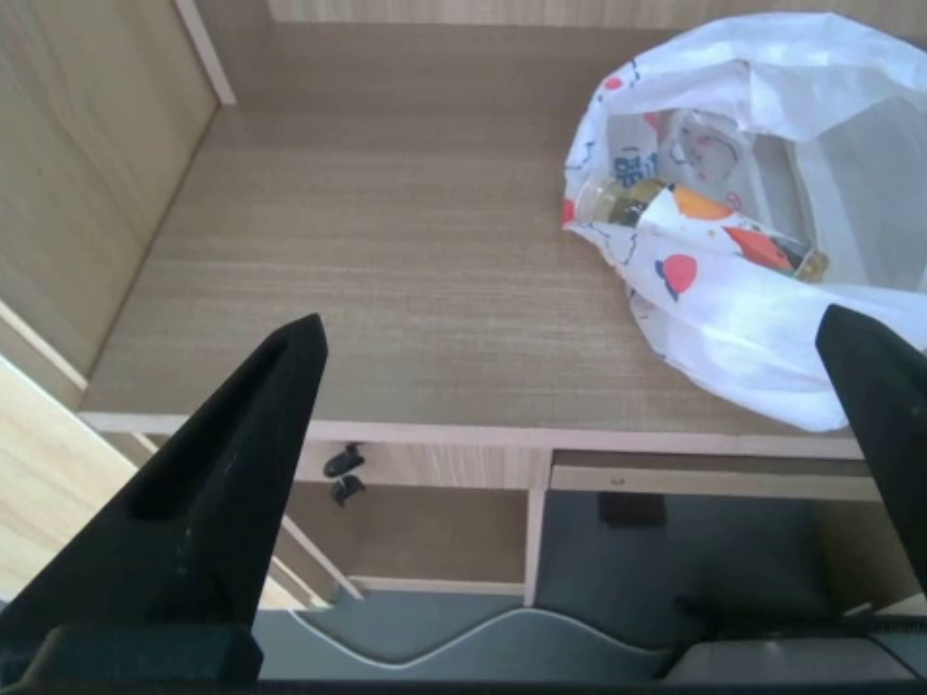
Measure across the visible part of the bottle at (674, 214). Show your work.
True size ≈ 17.4 cm
Edge pixels: (582, 190), (825, 255)
Size in pixels = √((825 − 582)² + (255 − 190)²) = 252 px
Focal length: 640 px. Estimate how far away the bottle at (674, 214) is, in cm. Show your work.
Depth = focal length × true size ÷ size in pixels = 640 × 17.4 ÷ 252 = 44.2 cm
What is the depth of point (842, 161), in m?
0.50
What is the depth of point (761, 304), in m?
0.36
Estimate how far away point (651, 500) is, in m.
1.13
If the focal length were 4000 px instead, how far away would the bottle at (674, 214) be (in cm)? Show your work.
Depth = focal length × true size ÷ size in pixels = 4000 × 17.4 ÷ 252 = 276.2 cm
